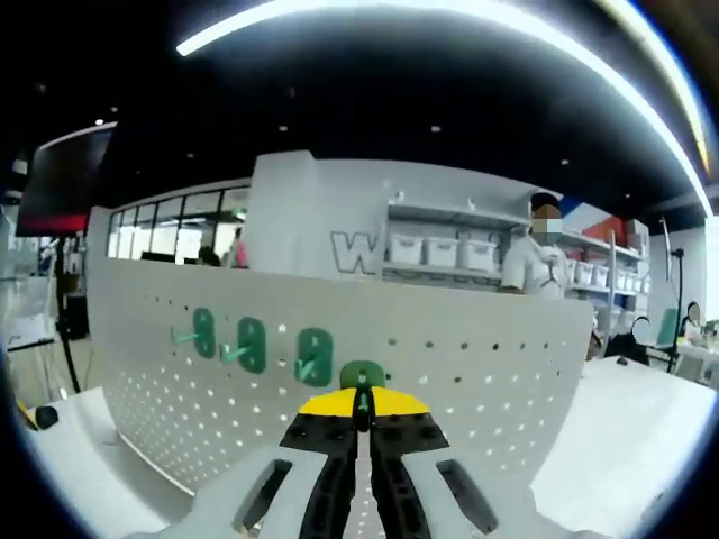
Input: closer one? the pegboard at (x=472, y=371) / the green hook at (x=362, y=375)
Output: The green hook.
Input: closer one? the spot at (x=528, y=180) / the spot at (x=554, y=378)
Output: The spot at (x=554, y=378).
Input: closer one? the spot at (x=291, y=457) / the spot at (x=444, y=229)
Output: The spot at (x=291, y=457).
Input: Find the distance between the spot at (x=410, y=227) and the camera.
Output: 255 cm.
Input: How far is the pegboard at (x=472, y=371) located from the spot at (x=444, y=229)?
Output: 259 cm.
